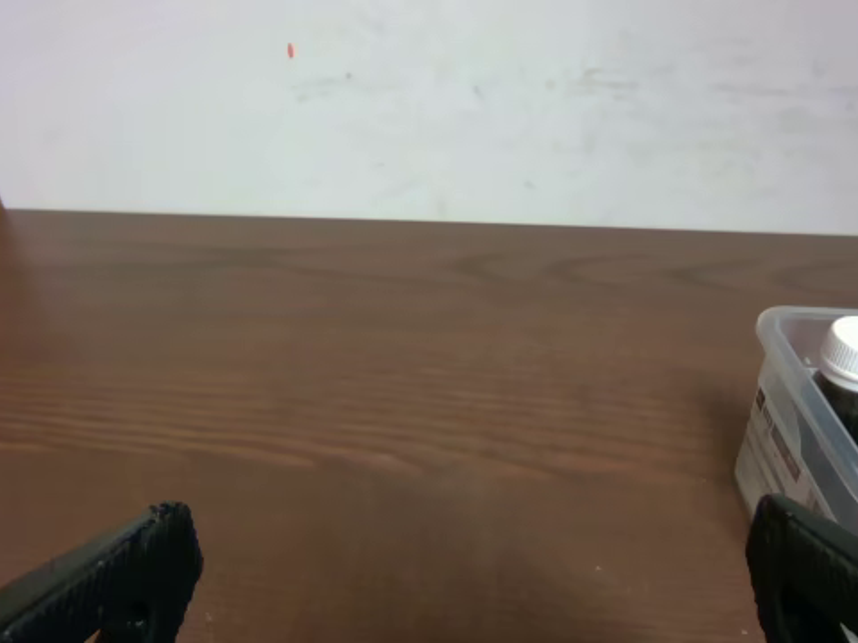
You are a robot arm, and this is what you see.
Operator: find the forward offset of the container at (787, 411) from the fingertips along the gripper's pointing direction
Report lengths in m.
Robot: 0.143m
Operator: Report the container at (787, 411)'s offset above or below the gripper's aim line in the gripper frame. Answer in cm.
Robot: down: 7.7cm
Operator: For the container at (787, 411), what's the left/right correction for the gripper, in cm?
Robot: right: 14.6cm
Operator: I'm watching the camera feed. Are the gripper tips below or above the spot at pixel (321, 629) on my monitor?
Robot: above
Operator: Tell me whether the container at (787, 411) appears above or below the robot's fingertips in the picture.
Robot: above
